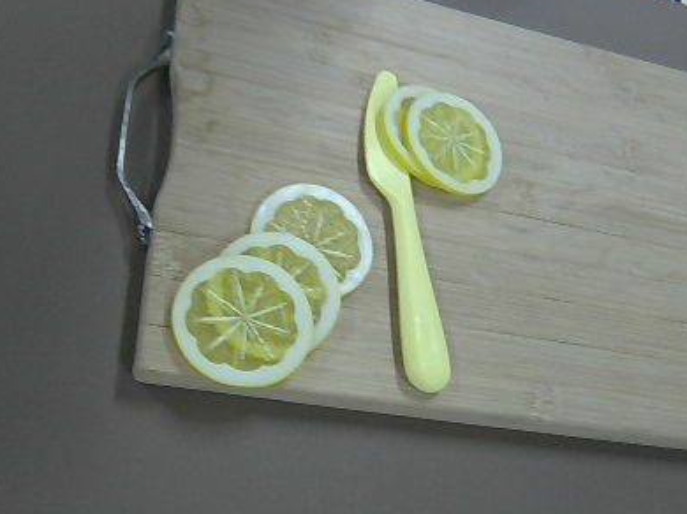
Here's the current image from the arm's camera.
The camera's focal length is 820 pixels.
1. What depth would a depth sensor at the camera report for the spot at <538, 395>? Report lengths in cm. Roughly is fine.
38
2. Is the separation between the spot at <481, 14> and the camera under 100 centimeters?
yes
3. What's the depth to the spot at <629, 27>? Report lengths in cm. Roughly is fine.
55
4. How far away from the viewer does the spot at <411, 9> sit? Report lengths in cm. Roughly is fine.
47
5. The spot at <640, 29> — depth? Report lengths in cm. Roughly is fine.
55
